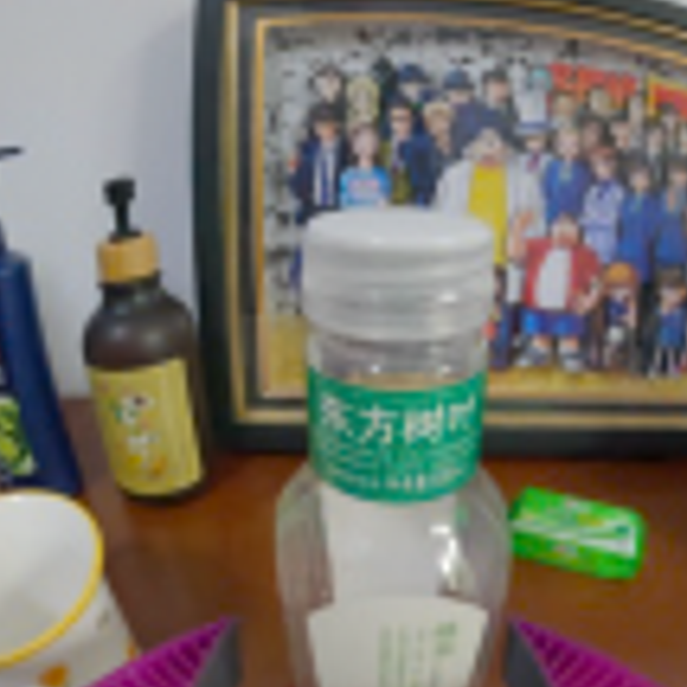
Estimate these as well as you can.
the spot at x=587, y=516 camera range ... 0.289m
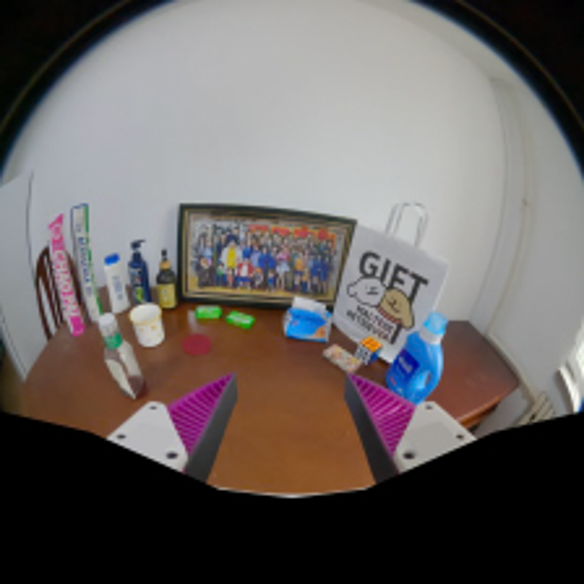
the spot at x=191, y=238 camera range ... 0.694m
